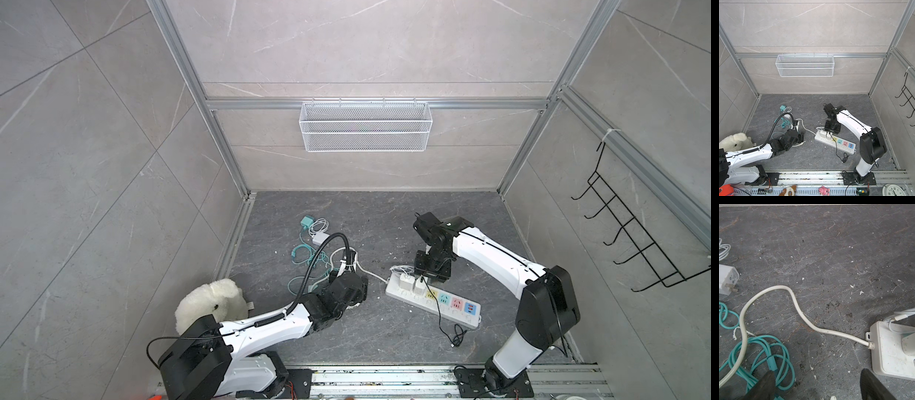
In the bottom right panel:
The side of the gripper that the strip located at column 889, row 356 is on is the right.
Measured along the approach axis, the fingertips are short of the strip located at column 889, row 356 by 0.076 m.
